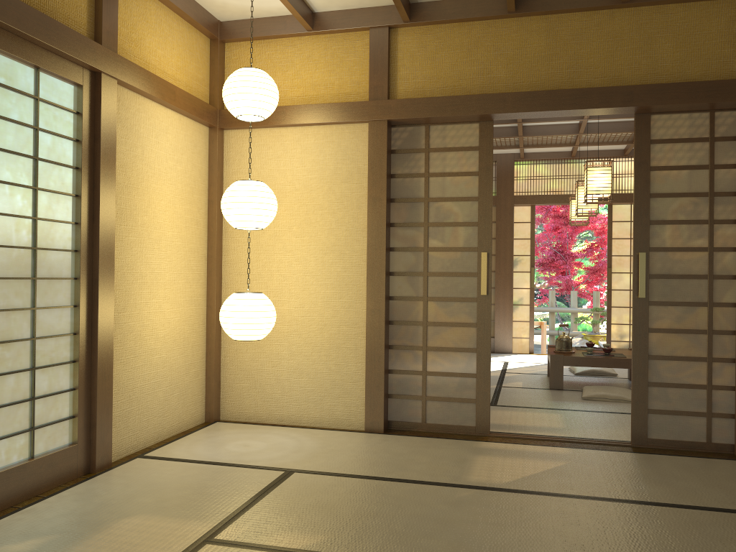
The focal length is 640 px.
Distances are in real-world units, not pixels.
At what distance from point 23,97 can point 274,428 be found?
2678 mm

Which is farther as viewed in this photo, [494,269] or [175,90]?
[494,269]

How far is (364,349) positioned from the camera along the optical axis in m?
4.62

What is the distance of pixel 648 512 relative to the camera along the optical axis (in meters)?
3.01

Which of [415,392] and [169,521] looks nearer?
[169,521]

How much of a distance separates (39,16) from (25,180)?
0.79 meters

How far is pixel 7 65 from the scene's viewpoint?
9.85ft

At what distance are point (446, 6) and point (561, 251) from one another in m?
8.51

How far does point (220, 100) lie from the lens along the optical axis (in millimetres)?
4845

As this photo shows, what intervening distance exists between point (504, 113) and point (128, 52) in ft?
7.97

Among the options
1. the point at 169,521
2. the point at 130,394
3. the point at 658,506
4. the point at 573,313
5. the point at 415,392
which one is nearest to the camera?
the point at 169,521

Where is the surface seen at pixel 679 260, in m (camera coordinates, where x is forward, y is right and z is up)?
(4.22, 2.06, 0.10)

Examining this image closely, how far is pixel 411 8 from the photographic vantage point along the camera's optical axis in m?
4.48

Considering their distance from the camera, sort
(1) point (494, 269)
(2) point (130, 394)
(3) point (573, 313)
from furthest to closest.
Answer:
(3) point (573, 313)
(1) point (494, 269)
(2) point (130, 394)

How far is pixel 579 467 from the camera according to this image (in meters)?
3.73

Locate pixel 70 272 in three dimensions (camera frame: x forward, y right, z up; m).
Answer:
(3.43, -1.60, 0.02)

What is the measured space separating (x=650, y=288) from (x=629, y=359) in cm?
220

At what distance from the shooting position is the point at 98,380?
355 centimetres

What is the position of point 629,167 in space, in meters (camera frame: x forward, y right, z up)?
(9.19, 3.78, 1.56)

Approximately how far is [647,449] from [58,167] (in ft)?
12.9

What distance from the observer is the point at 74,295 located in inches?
136

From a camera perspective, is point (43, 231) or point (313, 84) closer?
point (43, 231)

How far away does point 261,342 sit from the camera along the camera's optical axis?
15.8 feet
